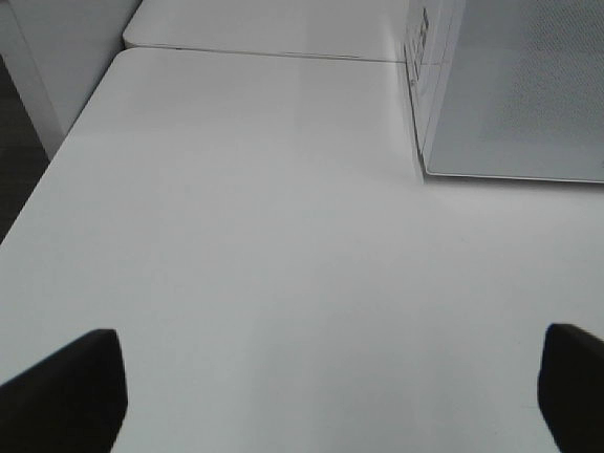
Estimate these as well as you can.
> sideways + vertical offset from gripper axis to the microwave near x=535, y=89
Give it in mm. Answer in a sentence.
I'd say 176 mm right and 26 mm up.
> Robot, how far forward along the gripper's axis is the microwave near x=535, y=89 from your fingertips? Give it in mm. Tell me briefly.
352 mm.
